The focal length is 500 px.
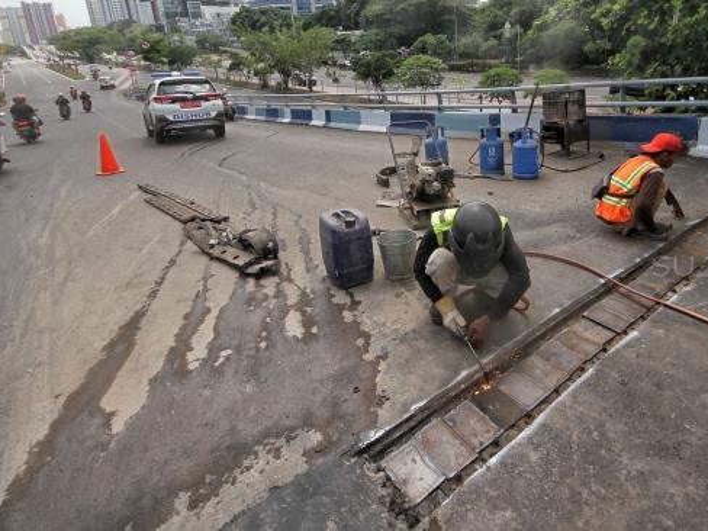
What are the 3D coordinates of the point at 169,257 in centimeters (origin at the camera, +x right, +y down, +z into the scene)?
(-212, -9, 587)

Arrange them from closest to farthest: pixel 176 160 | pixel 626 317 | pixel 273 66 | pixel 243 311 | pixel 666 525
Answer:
pixel 666 525, pixel 626 317, pixel 243 311, pixel 176 160, pixel 273 66

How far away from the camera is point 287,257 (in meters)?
5.54

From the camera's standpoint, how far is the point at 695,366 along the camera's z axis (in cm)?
300

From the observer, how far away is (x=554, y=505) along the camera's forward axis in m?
2.26

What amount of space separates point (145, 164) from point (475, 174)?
763cm

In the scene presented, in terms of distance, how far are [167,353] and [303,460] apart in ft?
5.64

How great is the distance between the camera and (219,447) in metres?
2.86

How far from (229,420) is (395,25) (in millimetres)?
72786

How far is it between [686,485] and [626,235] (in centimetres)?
319

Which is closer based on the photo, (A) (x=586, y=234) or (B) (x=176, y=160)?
(A) (x=586, y=234)

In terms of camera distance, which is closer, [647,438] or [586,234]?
[647,438]

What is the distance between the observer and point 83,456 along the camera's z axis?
9.58 ft

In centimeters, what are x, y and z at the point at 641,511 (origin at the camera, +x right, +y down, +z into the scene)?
(129, 110, 218)

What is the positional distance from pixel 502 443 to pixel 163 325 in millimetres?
2976

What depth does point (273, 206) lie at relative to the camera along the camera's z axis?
748cm

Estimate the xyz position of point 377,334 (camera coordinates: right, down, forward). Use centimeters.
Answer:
(19, 53, 382)

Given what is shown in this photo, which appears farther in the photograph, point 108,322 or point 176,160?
point 176,160

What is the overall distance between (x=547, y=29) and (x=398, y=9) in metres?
27.8

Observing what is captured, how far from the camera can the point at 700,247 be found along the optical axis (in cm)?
453

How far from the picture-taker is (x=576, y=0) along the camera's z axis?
10055 millimetres

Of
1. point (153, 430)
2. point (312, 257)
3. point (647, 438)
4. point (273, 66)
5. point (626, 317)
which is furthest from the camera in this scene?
point (273, 66)

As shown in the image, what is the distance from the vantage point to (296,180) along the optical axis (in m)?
8.97
